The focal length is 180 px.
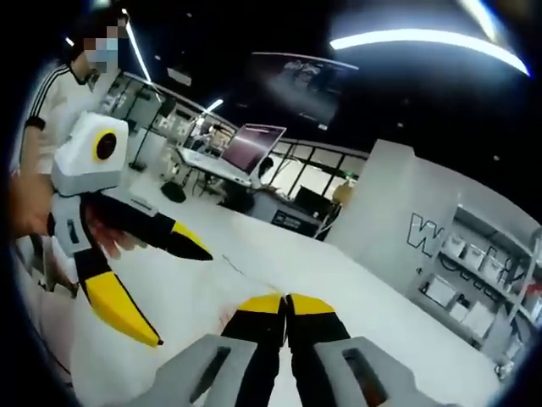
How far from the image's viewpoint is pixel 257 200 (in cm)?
266.3

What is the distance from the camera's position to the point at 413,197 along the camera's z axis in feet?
7.379

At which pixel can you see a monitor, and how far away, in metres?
(252, 146), 0.705 metres

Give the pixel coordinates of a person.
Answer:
(47, 102)

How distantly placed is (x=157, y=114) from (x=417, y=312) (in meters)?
4.180

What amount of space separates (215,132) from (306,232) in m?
4.354

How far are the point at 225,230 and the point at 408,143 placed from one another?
10.652ft

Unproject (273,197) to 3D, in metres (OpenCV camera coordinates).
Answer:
(-0.114, -0.209, 2.595)

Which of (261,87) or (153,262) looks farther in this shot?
(261,87)

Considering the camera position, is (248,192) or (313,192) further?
(313,192)

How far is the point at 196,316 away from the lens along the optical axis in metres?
0.169

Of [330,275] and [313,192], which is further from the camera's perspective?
[313,192]

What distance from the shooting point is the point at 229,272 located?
0.305 metres

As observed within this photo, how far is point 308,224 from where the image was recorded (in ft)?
9.083

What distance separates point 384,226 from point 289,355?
279.0 cm

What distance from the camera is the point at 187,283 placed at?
214mm

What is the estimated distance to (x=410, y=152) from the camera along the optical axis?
2366 millimetres

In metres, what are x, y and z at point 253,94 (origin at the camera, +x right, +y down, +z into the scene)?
(-0.125, -0.534, 0.685)

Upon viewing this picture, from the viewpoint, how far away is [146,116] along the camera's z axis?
3538 millimetres
